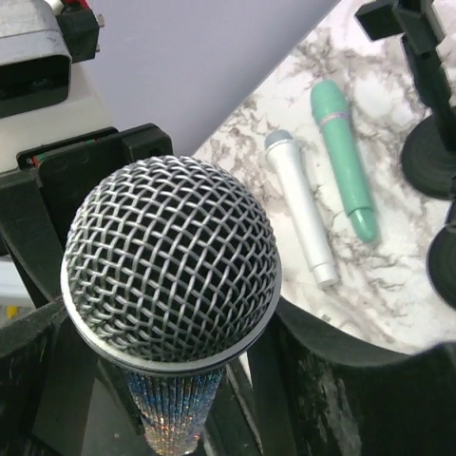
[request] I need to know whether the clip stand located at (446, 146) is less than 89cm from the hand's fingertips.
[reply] Yes
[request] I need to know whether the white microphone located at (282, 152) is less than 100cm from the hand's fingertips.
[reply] Yes
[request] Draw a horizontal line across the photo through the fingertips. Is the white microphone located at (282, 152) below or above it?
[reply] Above
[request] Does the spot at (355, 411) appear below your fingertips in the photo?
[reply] Yes
